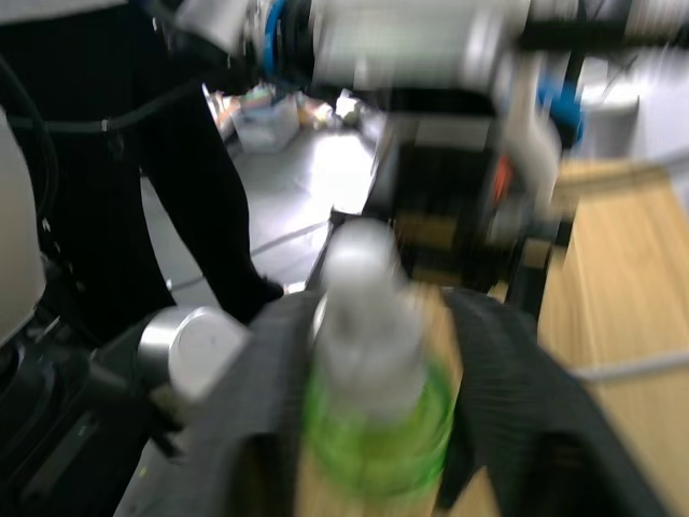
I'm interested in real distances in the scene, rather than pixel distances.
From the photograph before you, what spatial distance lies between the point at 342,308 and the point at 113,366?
0.299m

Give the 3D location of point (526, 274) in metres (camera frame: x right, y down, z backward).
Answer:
(0.059, 0.006, -0.136)

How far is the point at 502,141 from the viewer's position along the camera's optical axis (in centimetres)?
11.6

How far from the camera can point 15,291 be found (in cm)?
24.8

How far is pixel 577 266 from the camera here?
1.263 ft

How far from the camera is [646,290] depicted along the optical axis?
35.4 centimetres

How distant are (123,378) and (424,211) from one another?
0.950 ft

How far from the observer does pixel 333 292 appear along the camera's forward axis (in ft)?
0.297

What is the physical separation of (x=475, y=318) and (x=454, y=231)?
5.4 centimetres

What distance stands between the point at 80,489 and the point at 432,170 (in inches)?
11.06

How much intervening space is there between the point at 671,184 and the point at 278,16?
46.6 centimetres

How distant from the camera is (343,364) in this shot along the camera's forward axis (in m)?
0.097

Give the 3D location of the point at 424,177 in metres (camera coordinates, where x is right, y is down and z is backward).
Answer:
(0.024, -0.023, -0.127)

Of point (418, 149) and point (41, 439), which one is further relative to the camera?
point (41, 439)

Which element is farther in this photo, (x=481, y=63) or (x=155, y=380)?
(x=155, y=380)

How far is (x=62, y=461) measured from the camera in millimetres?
253

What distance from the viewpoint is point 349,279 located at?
3.45 inches

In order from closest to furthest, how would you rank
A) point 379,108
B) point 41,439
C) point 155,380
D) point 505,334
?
point 505,334 → point 379,108 → point 41,439 → point 155,380

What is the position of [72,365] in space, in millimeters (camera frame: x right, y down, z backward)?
(-185, 75, -283)

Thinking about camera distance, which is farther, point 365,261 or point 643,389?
point 643,389

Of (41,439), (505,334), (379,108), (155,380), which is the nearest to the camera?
(505,334)

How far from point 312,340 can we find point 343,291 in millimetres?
12

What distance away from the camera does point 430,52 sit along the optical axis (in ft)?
0.311
